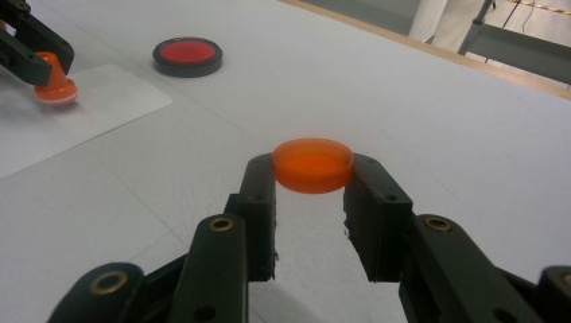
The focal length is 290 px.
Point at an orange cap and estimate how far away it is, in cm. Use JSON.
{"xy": [58, 93], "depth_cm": 21.2}
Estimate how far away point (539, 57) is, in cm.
120.8
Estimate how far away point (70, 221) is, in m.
0.16
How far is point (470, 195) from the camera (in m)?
0.20
